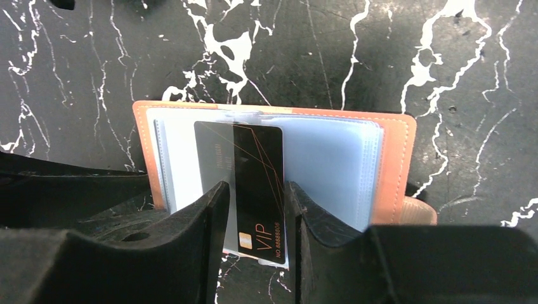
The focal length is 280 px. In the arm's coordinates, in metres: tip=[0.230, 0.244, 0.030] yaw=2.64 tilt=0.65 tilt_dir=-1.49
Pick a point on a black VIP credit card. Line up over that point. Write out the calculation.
Black VIP credit card: pixel (254, 149)
Spot straight below the gripper: (258, 183)
Offset right in the image ≈ -0.003 m
Offset up in the image ≈ 0.019 m
Image right, in the arm's axes = (cos(yaw), sin(yaw)) = (cos(2.64), sin(2.64)) = (-0.877, 0.481)
Image up, in the arm's axes = (-sin(yaw), cos(yaw)) = (-0.481, -0.877)
Move = offset right · image right + offset up · image up = -0.003 · (-0.877, 0.481) + 0.019 · (-0.481, -0.877) = (-0.007, -0.018) m
Target = tip + move = (0.230, 0.244) + (-0.007, -0.018) = (0.223, 0.226) m
Distance to move = √((-0.007)² + (-0.018)²) = 0.019 m
Lined up to begin with (within 0.02 m)? 0.019 < 0.02, so yes
